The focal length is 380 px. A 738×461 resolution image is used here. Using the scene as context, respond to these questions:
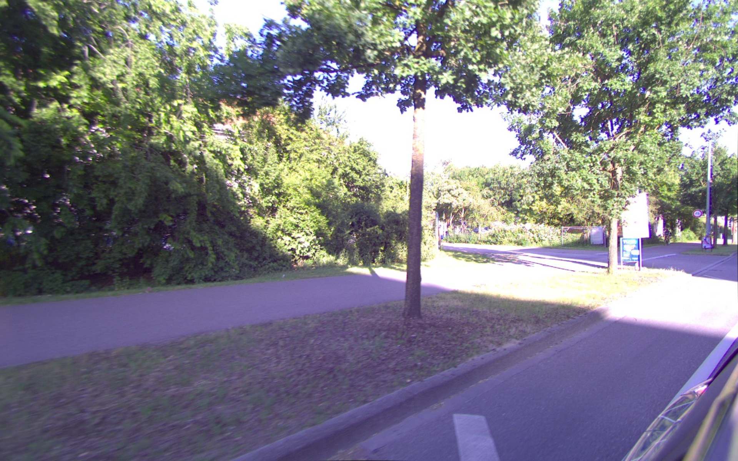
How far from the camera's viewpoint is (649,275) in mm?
11298

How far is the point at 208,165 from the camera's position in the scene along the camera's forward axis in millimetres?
9143

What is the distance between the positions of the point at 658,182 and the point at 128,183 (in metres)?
69.9

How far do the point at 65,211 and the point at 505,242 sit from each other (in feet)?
111

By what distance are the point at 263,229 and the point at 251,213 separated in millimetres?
674

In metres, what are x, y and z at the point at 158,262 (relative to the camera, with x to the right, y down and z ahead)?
(-5.37, 0.93, 9.98)

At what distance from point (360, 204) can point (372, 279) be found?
7.20 metres

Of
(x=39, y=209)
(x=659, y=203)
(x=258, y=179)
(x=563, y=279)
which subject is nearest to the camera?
(x=39, y=209)

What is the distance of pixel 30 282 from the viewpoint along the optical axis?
889 centimetres

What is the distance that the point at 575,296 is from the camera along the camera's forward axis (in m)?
7.59

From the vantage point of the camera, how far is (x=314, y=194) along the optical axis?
14.0 metres

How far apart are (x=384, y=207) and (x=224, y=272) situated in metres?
8.89

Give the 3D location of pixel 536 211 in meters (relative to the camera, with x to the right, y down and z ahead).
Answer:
(18.86, -1.55, 41.88)

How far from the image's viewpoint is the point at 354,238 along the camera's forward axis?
17433 millimetres

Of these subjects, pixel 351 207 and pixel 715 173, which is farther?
pixel 715 173

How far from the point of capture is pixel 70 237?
925 centimetres

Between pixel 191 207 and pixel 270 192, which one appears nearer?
pixel 191 207

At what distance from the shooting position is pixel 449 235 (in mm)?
41891

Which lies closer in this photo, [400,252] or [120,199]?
[120,199]

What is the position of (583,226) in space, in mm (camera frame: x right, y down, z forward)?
(22380, 6, 38881)

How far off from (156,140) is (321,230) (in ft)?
19.5

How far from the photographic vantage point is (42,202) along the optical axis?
28.2ft

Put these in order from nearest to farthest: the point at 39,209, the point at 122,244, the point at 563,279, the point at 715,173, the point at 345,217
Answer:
the point at 39,209, the point at 122,244, the point at 563,279, the point at 345,217, the point at 715,173
